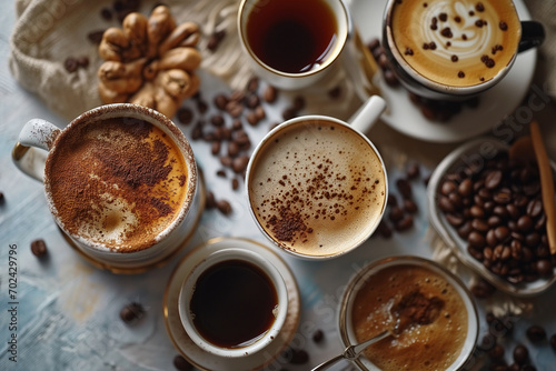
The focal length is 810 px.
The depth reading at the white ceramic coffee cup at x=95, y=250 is 18 inches.
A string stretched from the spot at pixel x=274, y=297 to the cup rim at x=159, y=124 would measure 5 inches.
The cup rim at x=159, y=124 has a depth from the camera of 19 inches.
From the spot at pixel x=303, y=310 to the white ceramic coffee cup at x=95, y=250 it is 6 inches.
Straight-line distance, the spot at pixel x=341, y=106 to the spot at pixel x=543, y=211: 6 inches.
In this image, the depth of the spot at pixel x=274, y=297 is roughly 20 inches.
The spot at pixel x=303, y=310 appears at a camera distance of 21 inches.
